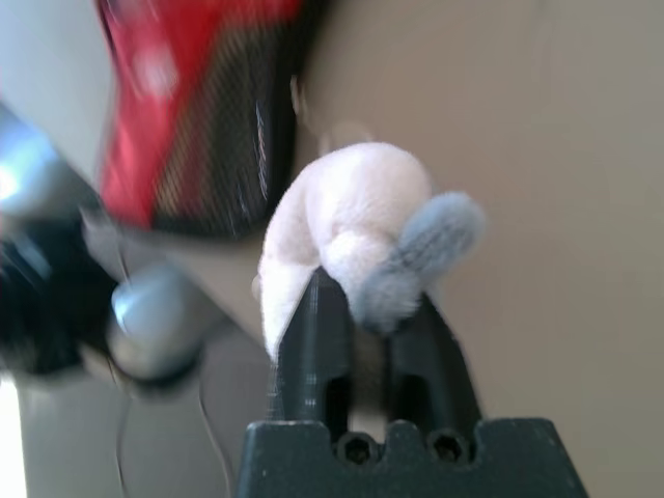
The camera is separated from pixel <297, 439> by 6.1 centimeters.
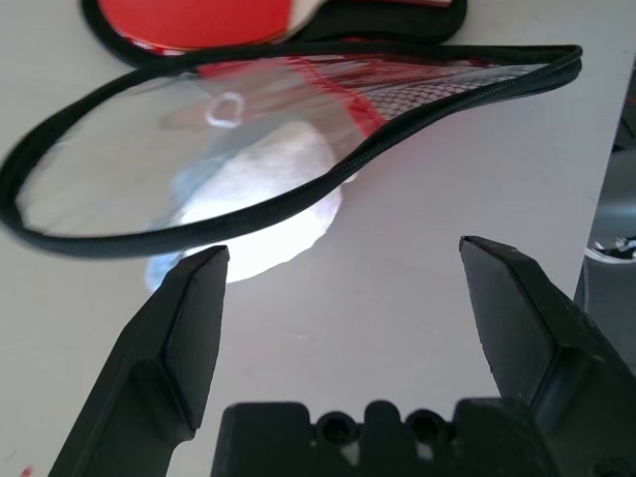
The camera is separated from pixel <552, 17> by 29.8 centimeters.
